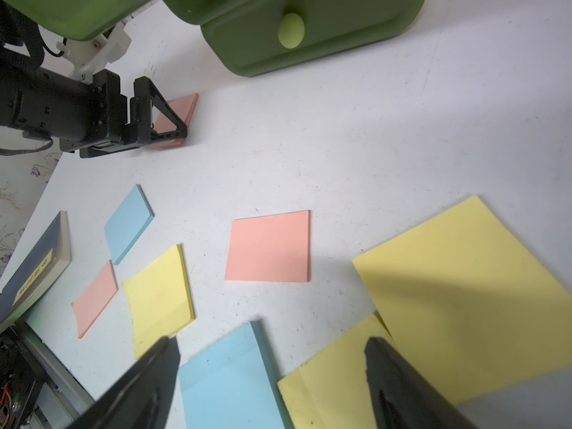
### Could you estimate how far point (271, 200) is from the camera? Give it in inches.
It's 8.5 in away.

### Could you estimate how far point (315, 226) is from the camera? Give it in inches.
Maybe 7.4 in.

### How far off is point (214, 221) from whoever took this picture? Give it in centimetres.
Looks like 23.8 cm.

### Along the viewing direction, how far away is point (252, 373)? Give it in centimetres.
About 16.3 cm.

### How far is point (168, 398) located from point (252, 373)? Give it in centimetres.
It's about 8.3 cm.

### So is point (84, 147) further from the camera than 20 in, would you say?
no

